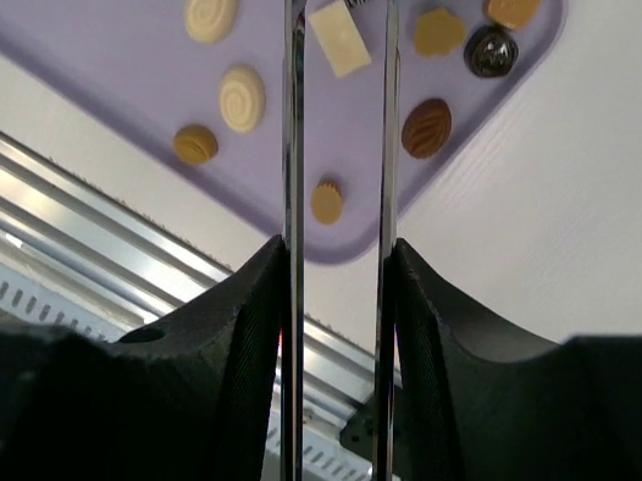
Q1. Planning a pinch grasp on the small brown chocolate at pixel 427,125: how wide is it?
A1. 1.3 in

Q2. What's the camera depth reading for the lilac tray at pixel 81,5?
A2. 10.4 in

